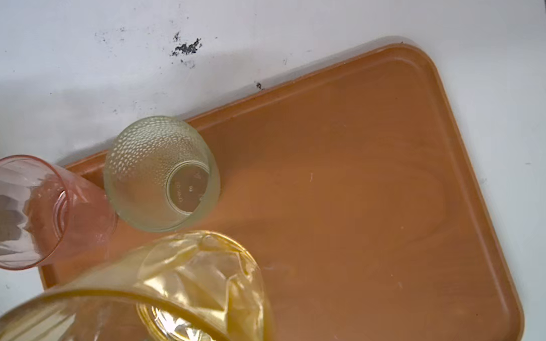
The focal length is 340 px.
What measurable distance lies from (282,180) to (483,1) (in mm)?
239

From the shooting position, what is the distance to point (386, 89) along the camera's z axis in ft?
1.018

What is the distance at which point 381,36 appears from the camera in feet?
1.061

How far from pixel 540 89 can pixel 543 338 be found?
206 millimetres

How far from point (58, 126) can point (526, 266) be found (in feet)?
1.438

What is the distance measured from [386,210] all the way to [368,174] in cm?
3.3

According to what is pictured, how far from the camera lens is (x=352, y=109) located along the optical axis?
12.18 inches

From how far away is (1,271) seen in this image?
0.307 meters

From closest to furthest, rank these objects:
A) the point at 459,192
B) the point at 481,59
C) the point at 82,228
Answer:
1. the point at 82,228
2. the point at 459,192
3. the point at 481,59

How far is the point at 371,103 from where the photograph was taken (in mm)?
309

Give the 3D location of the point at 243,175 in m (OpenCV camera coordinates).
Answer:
(-0.026, 0.006, 0.306)

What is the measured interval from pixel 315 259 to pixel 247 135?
0.120 m

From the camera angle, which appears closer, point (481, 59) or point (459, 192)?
point (459, 192)

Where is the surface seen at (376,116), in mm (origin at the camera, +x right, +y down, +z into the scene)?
(93, -43, 307)

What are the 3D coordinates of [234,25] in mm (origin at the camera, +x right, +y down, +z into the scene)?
(-35, -124, 332)

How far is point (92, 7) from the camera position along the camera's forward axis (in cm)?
34.2

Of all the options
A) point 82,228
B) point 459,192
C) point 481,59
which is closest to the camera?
point 82,228

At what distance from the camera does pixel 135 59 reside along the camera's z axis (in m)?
0.332

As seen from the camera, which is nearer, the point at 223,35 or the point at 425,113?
the point at 425,113

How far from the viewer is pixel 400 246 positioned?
28.9 centimetres

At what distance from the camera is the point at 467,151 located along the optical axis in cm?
30.2

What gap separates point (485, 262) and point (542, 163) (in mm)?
98
